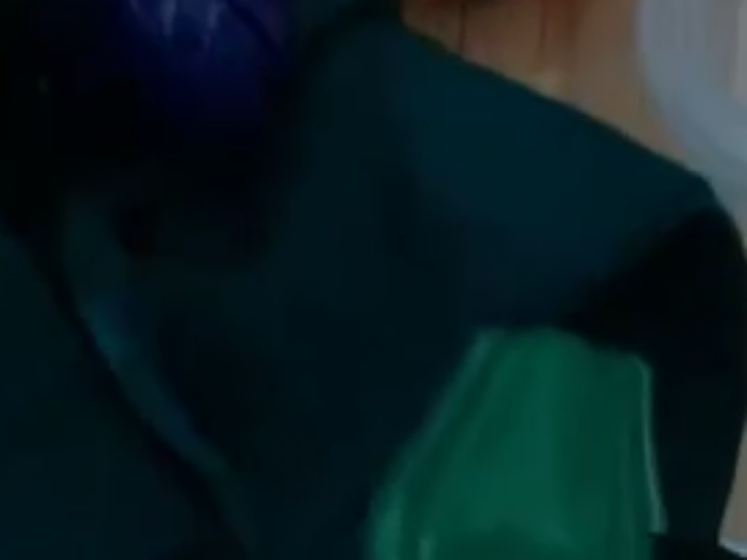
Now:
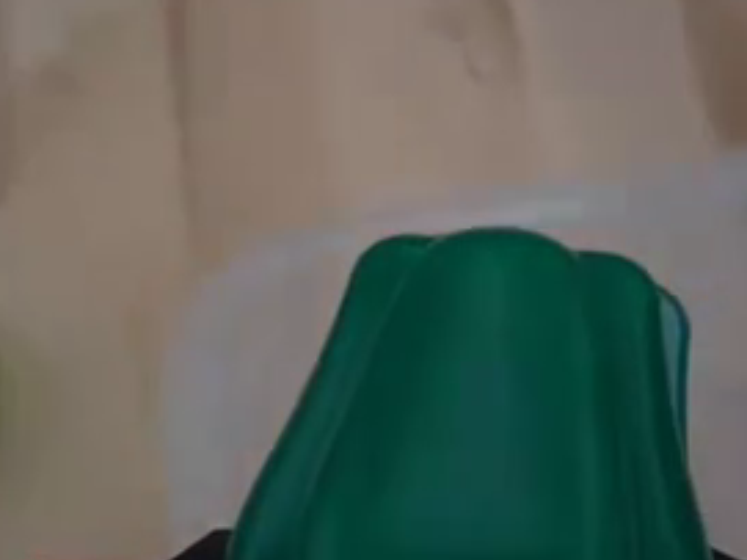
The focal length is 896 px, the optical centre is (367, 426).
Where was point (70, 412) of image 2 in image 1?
out of view
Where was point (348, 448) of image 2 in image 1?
moved
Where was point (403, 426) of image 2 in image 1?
moved
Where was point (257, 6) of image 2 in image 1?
out of view
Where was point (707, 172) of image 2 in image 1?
out of view
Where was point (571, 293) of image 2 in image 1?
moved
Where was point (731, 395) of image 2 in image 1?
out of view
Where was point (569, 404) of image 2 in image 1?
moved
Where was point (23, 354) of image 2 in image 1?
out of view
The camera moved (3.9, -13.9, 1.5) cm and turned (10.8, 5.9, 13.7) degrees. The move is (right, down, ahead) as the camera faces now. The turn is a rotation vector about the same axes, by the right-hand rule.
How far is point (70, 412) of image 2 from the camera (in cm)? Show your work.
Match in image 1: out of view, so can't triangulate
Estimated depth ≈ 21.3 cm
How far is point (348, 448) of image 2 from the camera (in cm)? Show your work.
Match in image 1: it moved, so can't triangulate
Estimated depth ≈ 8.2 cm
